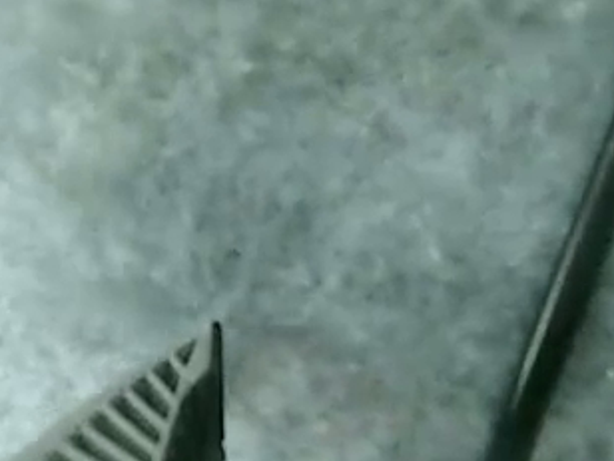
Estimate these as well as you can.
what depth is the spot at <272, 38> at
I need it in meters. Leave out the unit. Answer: 0.112
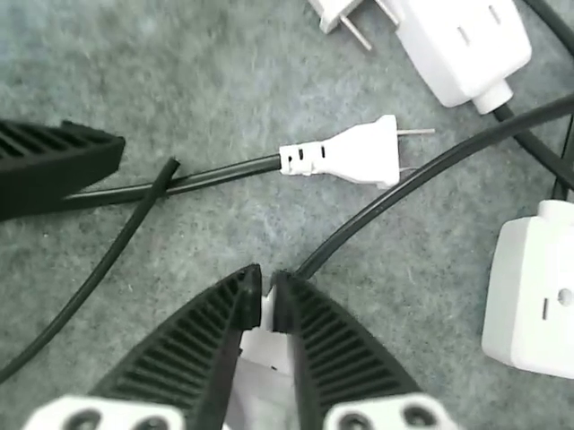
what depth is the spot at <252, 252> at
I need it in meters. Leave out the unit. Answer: 0.142
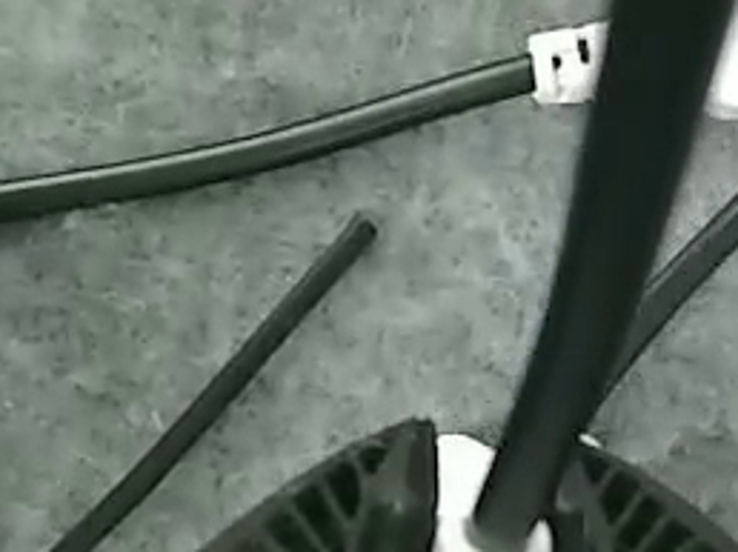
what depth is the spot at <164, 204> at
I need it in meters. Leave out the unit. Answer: 0.181
